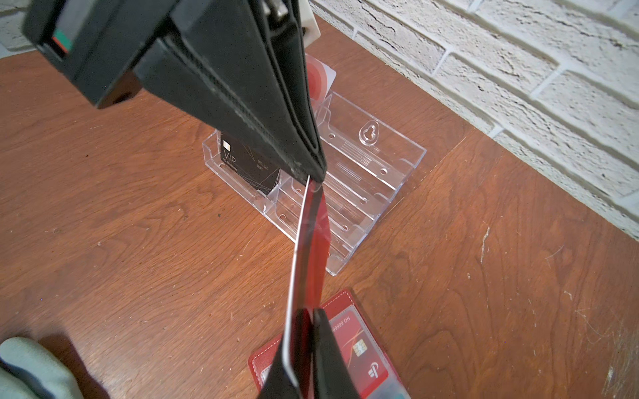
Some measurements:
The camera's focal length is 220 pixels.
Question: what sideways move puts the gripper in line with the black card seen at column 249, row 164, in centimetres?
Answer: 6.0 cm to the left

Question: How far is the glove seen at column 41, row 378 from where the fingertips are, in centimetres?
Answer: 21.3 cm

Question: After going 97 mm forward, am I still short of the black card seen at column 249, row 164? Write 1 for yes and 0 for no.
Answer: 1

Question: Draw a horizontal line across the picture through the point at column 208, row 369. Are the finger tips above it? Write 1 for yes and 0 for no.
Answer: 1

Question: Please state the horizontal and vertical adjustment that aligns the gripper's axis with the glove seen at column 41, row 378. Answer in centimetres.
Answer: 18.8 cm to the left; 9.5 cm down

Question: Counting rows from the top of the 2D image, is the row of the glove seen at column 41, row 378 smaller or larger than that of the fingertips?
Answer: larger

